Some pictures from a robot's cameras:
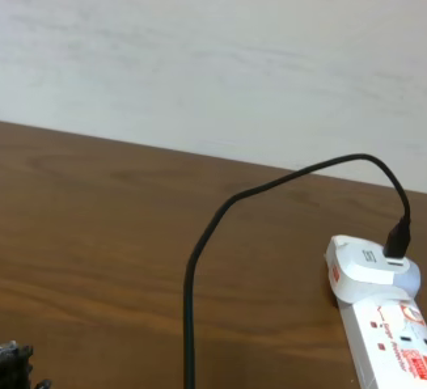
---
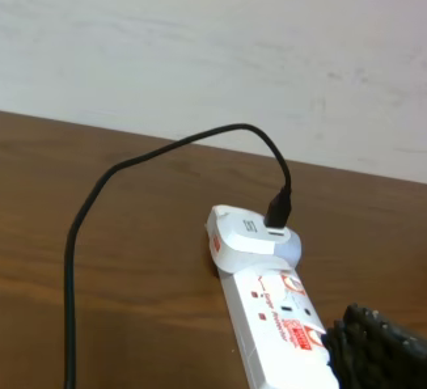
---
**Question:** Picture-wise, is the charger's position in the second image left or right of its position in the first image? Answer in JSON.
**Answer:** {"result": "left"}

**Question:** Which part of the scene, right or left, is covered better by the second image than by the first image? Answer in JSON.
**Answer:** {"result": "right"}

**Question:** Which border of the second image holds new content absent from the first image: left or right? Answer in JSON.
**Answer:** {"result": "right"}

